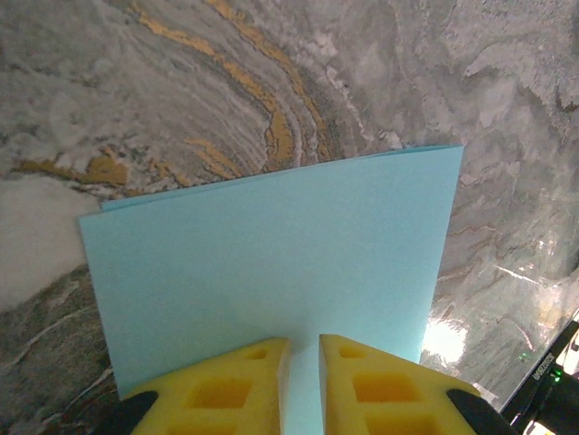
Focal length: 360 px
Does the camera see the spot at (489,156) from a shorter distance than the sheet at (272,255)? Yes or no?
no
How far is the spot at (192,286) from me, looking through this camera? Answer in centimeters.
6.8 centimeters
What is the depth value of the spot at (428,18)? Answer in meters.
0.086 meters
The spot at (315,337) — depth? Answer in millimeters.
99 millimeters
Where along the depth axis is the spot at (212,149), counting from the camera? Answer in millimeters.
62 millimeters
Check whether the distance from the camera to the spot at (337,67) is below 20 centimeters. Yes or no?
yes
